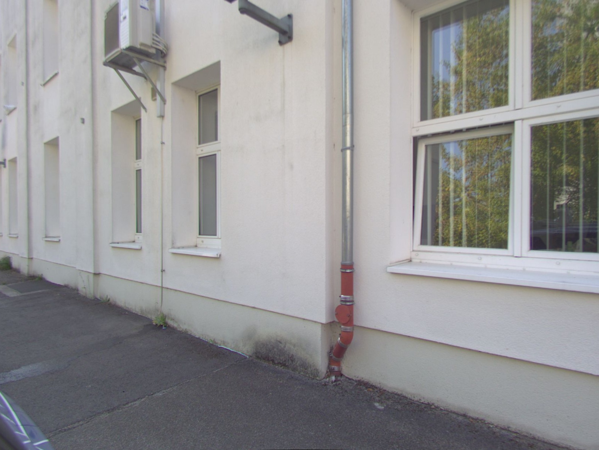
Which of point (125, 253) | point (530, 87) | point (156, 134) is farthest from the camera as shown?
point (125, 253)

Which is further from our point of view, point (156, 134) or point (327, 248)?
point (156, 134)

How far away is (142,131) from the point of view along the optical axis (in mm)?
5727

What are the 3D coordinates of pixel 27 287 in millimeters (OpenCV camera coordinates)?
(-5546, 1233, 7753)

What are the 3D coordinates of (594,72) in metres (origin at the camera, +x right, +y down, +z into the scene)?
(2.12, -1.06, 2.63)

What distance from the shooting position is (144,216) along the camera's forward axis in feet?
18.9

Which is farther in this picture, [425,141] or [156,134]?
[156,134]

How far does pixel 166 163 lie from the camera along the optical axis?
534cm

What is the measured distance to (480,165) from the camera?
3.21m

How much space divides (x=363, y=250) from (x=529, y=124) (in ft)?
5.29

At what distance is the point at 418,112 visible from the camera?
3.37m

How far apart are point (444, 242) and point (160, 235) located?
3944 millimetres

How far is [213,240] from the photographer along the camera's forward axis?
210 inches

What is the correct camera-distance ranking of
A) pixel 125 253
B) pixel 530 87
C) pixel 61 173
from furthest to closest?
1. pixel 61 173
2. pixel 125 253
3. pixel 530 87

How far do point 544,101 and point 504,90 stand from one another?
300mm

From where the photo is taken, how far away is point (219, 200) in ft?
16.8

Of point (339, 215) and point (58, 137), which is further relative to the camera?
point (58, 137)

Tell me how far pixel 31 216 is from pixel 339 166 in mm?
9796

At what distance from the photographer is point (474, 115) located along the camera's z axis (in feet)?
10.5

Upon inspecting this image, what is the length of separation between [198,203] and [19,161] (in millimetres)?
8389

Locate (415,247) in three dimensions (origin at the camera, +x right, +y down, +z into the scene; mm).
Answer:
(1044, 197, 3340)

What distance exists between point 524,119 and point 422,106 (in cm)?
83

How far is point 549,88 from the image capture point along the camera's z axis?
268 centimetres
